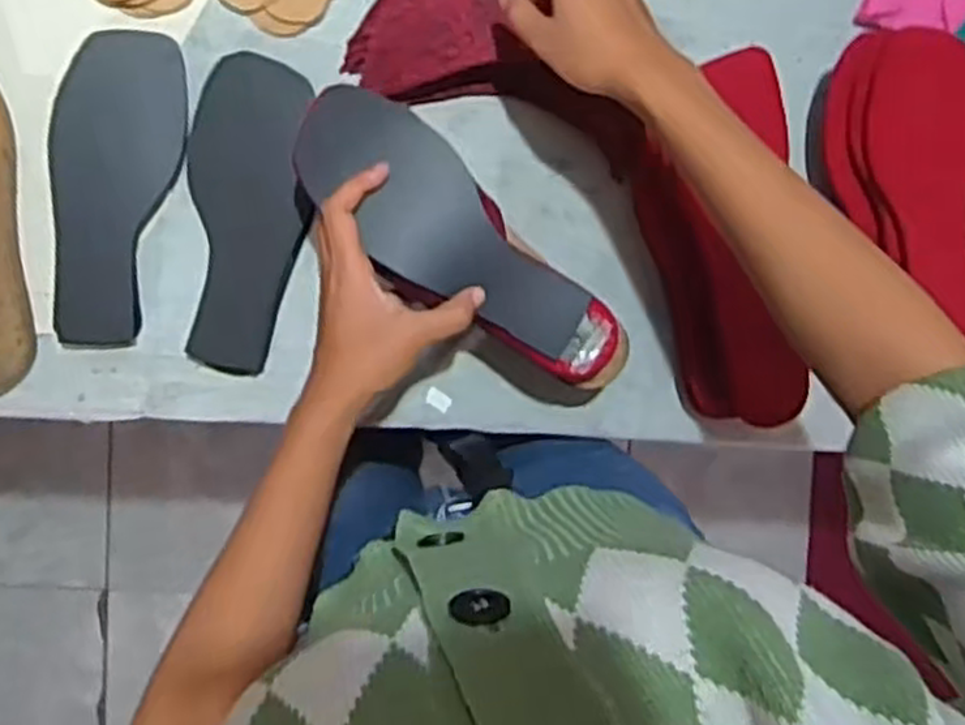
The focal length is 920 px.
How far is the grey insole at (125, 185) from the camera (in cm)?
63.3
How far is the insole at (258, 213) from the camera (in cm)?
64.3
